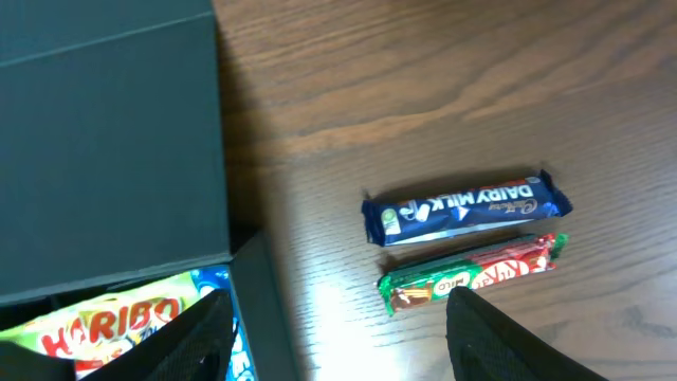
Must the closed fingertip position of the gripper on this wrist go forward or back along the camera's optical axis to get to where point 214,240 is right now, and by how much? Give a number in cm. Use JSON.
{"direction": "forward", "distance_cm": 10.4}

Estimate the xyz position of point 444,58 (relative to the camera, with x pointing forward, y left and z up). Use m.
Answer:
(0.254, -0.081, 0.097)

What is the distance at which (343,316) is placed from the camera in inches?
11.26

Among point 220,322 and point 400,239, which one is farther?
point 400,239

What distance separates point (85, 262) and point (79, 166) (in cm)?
6.6

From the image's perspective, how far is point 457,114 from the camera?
0.260m

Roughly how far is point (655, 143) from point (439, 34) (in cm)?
18.4

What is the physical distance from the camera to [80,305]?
0.251 m

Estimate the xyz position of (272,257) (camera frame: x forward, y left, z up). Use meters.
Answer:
(0.280, 0.051, -0.056)

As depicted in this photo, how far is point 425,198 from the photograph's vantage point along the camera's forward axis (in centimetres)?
25.1

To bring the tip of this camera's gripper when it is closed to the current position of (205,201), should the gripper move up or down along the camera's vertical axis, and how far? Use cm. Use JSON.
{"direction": "up", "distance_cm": 2.7}

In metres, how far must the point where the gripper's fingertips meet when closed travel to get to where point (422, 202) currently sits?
0.167

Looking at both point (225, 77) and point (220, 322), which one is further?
point (225, 77)

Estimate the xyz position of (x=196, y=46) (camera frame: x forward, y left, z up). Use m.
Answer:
(0.246, 0.100, 0.103)

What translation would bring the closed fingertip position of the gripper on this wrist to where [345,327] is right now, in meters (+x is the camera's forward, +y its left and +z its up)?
(0.193, -0.009, -0.081)

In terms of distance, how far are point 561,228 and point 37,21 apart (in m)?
0.434

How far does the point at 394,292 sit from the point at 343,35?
0.196 m

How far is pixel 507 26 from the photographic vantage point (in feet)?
0.818

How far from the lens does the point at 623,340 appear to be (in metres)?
0.282

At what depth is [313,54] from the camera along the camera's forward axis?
10.10 inches

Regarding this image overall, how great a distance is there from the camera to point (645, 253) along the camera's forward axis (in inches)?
10.66

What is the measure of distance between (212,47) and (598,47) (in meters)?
0.281

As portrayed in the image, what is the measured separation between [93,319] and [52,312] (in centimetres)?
3.3

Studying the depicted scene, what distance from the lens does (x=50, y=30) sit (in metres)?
0.259

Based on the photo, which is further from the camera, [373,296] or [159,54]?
[373,296]
